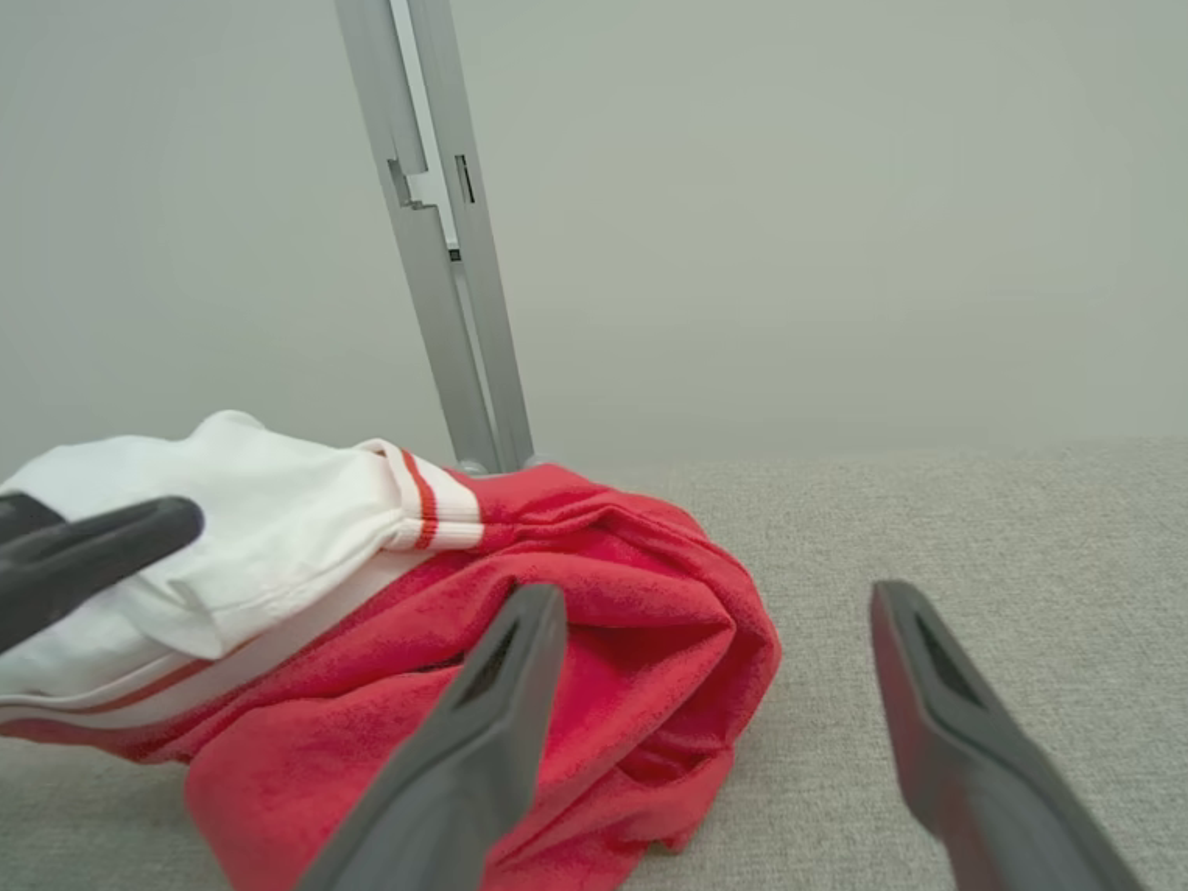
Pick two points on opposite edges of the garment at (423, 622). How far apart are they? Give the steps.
Actual size ≈ 12.6 cm
Edge pixels: (233, 886), (536, 467)
Size in the image = √((536 − 233)² + (886 − 467)²) = 517 px
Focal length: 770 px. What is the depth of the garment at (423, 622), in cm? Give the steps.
Distance from the camera = focal length × actual size / size in the image = 770 × 12.6 / 517 = 18.8 cm
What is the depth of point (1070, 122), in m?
0.59
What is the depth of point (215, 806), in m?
0.17
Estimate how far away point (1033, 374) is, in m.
0.69
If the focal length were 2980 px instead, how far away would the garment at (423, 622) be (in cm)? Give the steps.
Distance from the camera = focal length × actual size / size in the image = 2980 × 12.6 / 517 = 72.6 cm
